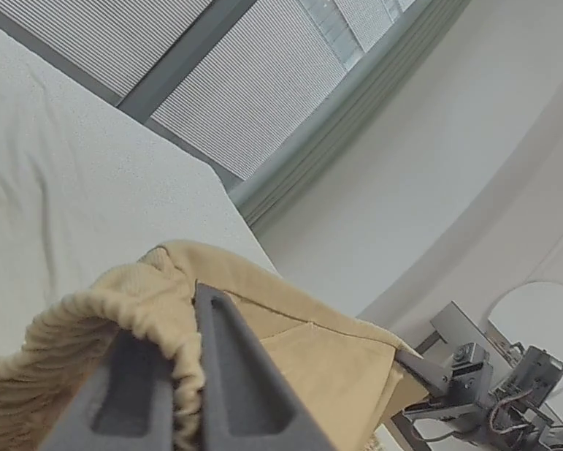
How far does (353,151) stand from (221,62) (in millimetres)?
1024

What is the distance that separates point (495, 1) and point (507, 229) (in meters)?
1.429

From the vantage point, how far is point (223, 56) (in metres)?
1.583

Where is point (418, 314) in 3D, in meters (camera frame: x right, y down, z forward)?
(0.900, 0.609, 2.618)

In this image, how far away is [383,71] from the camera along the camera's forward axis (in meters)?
2.031

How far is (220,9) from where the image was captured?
142.7 cm

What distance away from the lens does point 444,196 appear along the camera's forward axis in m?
2.004

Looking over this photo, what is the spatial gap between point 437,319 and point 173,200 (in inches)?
68.65

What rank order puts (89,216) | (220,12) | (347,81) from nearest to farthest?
(89,216)
(220,12)
(347,81)

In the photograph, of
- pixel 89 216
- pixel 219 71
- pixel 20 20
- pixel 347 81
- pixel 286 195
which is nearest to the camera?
pixel 89 216

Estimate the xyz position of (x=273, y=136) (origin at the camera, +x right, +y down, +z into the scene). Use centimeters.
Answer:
(-3.6, -49.0, 211.0)

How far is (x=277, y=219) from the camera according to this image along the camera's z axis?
7.831 ft

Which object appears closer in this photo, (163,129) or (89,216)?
(89,216)

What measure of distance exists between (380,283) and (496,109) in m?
1.102

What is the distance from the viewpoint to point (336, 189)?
89.66 inches

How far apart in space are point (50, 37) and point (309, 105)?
142.8cm

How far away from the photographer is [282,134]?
2140 millimetres

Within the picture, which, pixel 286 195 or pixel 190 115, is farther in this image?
pixel 286 195

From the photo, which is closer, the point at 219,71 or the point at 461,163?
the point at 219,71

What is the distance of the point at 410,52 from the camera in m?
2.066

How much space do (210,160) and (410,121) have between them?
1.169 meters

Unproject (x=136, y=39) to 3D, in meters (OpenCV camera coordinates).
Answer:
(-0.599, -0.766, 1.377)

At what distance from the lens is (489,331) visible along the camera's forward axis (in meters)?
2.400
